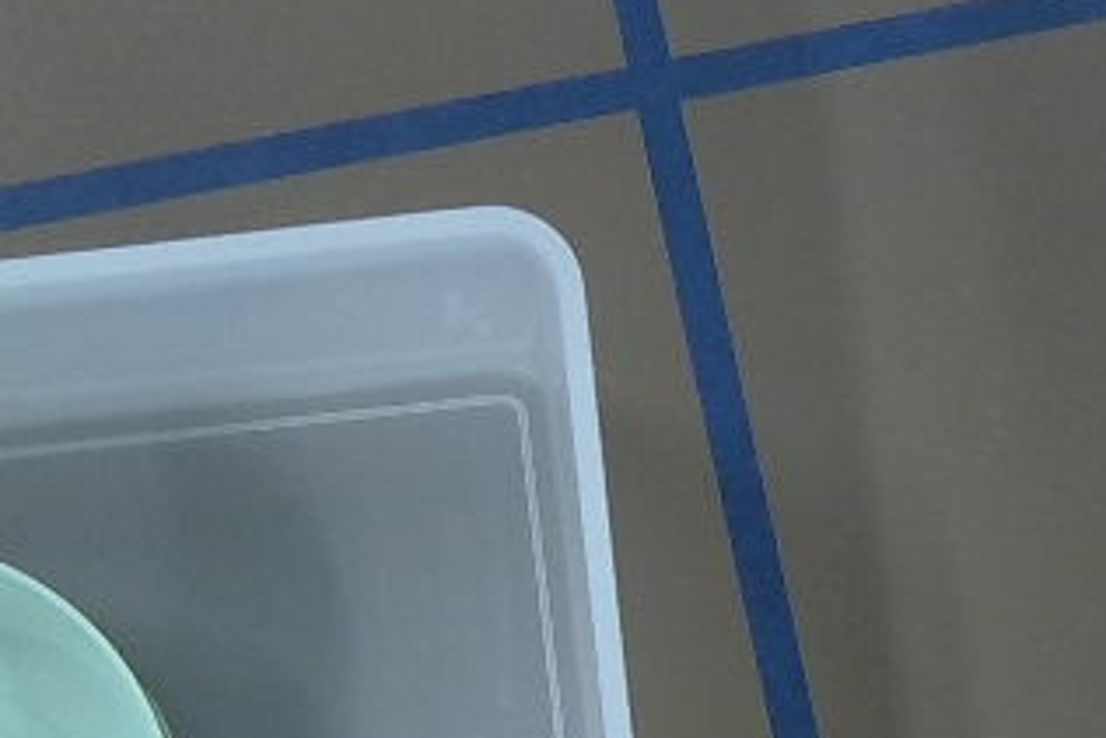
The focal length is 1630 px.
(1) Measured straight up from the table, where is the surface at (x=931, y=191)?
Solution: 0.0 centimeters.
